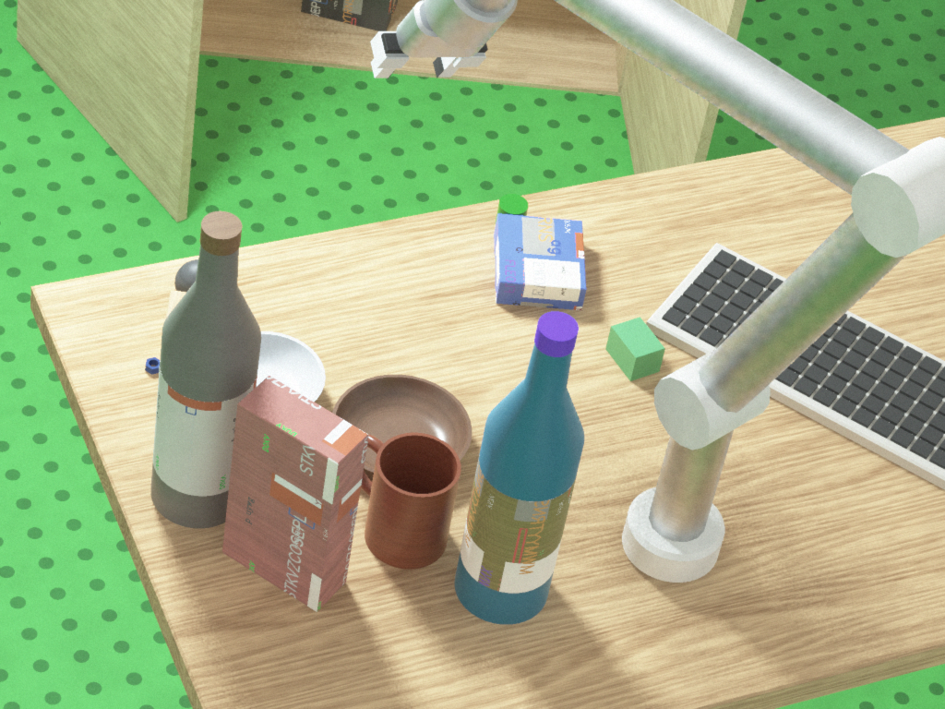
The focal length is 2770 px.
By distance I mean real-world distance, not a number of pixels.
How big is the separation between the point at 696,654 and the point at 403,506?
0.26 m

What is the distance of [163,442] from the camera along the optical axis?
217.6cm

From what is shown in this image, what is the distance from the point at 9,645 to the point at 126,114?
2.611ft

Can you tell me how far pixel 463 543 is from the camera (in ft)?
7.15

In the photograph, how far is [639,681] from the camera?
85.81 inches

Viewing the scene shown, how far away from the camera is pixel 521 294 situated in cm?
244.2

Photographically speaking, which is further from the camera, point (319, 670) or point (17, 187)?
point (17, 187)

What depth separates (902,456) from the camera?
93.26 inches

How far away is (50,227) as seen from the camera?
3.47 meters

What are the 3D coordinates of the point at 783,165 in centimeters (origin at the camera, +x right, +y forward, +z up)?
(29.5, 263.1, 17.9)

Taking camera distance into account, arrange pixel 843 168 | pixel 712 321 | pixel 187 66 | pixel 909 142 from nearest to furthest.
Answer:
pixel 843 168, pixel 712 321, pixel 909 142, pixel 187 66

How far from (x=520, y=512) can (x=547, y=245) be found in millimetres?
428

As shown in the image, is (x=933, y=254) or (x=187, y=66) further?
(x=187, y=66)

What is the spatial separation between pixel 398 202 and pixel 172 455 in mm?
1446

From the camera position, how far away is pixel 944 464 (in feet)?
7.75

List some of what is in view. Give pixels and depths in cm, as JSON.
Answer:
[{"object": "block", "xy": [635, 348], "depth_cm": 239.3}, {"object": "box", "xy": [539, 262], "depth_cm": 245.5}]

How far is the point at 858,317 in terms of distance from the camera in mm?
2480

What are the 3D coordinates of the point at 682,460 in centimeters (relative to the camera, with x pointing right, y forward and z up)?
(16.5, 217.5, -8.3)
